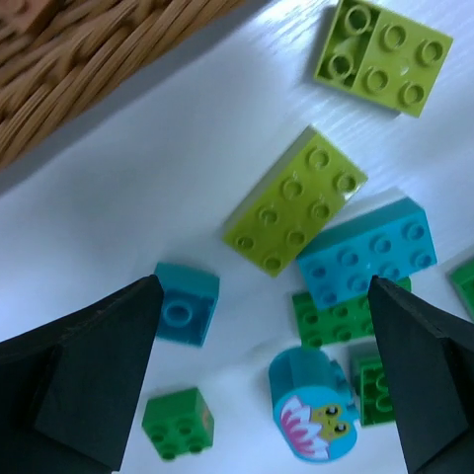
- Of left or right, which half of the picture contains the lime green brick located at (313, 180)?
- right
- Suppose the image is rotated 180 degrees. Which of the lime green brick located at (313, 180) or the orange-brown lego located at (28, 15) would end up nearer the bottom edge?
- the orange-brown lego
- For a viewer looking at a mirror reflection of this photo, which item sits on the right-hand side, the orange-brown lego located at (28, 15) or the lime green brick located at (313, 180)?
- the orange-brown lego
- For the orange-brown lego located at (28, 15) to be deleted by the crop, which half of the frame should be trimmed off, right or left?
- left
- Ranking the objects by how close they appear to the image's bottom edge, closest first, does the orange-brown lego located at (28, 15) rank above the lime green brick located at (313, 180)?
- no
